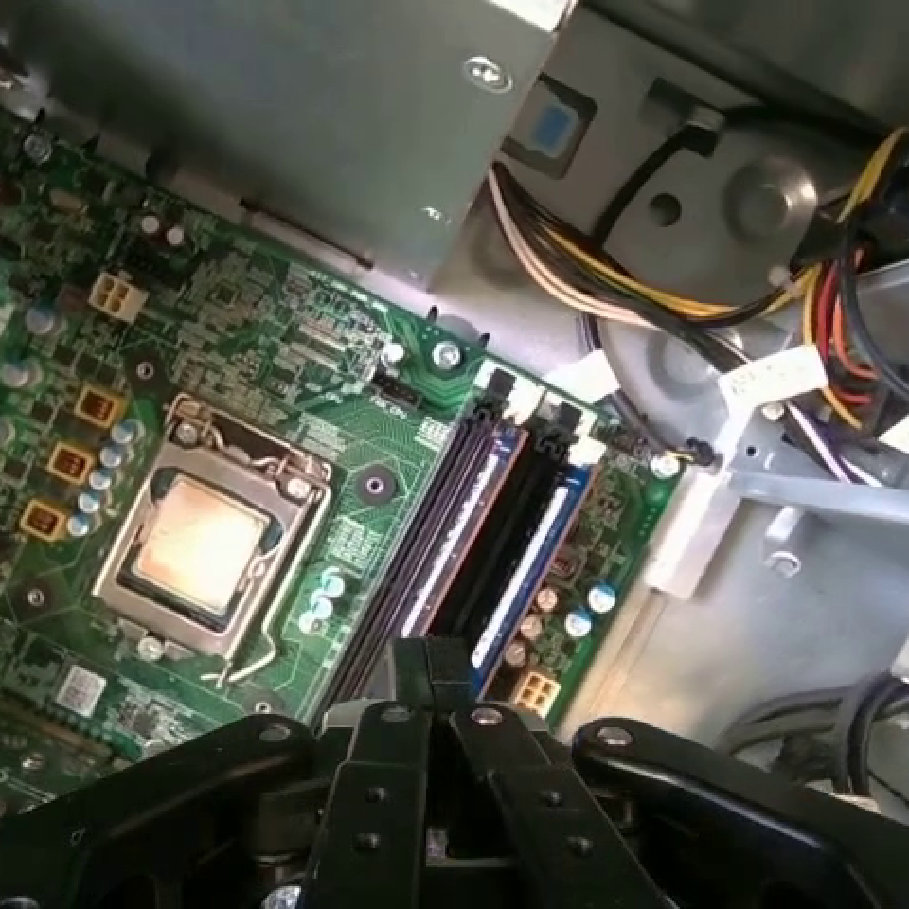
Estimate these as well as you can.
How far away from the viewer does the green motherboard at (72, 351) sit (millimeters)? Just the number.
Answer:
218
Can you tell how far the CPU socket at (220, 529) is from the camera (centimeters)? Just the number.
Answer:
21.7
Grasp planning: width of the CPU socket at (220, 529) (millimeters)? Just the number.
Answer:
51
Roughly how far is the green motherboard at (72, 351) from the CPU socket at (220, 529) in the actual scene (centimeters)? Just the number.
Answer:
6.8
